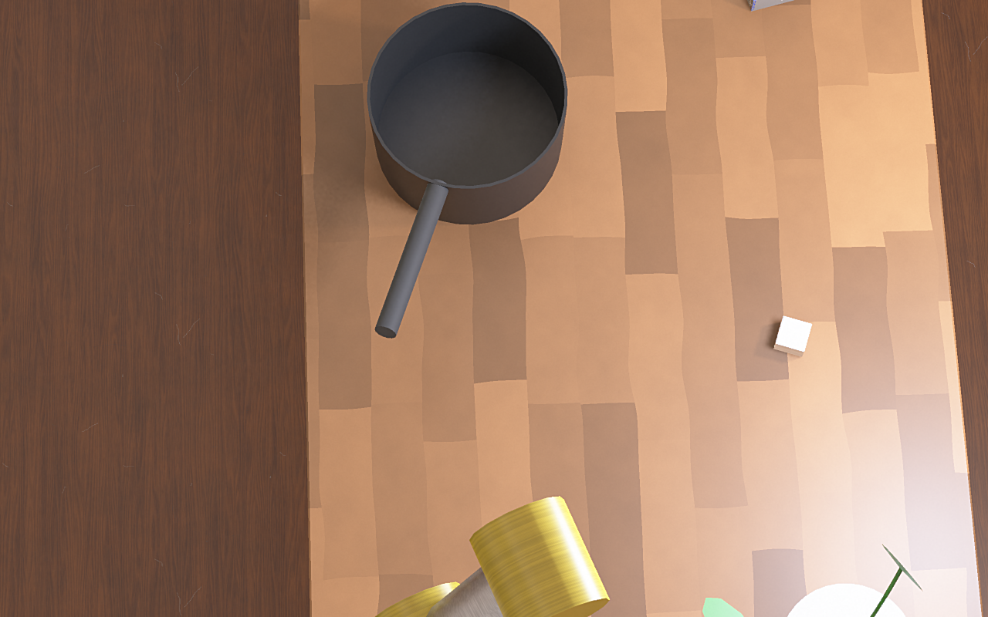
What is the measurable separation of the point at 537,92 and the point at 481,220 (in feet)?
0.510

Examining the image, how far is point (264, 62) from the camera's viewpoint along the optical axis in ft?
11.968

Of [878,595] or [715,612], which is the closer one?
[715,612]

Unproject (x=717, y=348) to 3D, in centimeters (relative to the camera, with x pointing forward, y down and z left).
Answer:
(256.4, 4.1, -22.6)

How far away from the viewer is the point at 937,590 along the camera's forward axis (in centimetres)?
248.9

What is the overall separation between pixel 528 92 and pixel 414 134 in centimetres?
12.8

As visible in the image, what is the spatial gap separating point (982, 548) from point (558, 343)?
3.579ft

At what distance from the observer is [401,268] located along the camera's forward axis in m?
2.451

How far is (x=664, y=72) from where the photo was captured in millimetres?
2655

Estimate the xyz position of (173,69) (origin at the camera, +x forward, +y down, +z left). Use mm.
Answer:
(3645, -343, 461)

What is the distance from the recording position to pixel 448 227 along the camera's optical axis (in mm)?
2603

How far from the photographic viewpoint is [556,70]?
2558 mm

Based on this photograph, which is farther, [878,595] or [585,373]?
[585,373]

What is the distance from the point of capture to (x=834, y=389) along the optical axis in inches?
100.43

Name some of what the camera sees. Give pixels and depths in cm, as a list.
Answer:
- block (793, 336): 254.5 cm

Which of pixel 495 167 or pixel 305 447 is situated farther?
pixel 305 447

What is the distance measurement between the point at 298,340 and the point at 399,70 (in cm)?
96.0

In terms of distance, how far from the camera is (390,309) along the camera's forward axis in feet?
7.967
